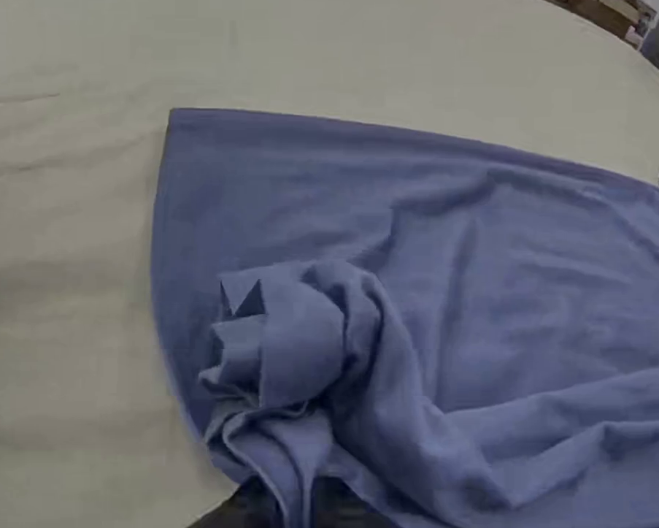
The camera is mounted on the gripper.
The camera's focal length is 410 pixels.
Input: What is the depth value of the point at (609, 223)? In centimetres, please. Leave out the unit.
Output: 25.5
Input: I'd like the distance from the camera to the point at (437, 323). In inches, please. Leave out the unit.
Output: 7.8
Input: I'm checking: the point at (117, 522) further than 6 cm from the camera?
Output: Yes.
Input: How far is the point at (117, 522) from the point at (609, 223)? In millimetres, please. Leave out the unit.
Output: 335
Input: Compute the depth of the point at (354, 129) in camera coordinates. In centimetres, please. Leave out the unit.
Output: 27.6
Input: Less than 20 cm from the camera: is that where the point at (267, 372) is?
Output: Yes.
